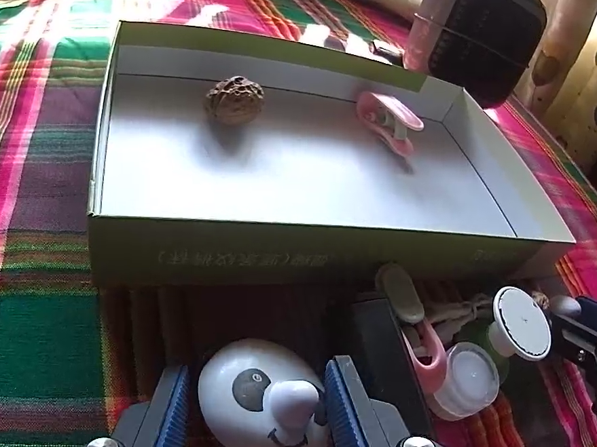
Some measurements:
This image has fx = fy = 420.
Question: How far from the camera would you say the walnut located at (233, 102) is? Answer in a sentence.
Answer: The depth at the walnut located at (233, 102) is 18.9 cm.

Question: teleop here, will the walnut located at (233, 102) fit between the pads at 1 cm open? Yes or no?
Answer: no

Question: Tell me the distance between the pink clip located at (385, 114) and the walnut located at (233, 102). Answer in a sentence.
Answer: The distance of the pink clip located at (385, 114) from the walnut located at (233, 102) is about 10.1 cm.

